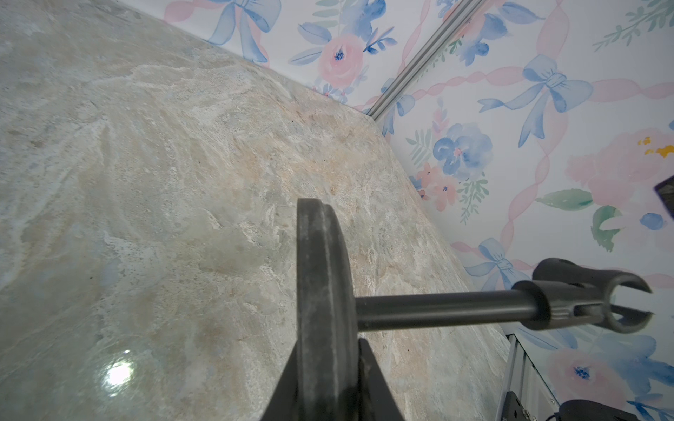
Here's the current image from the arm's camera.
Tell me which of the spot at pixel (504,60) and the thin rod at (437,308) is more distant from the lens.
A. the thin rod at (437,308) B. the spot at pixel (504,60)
B. the spot at pixel (504,60)
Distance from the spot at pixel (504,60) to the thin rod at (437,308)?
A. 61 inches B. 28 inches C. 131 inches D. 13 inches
B. 28 inches
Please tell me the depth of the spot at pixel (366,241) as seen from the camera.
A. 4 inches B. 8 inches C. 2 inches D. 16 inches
D. 16 inches
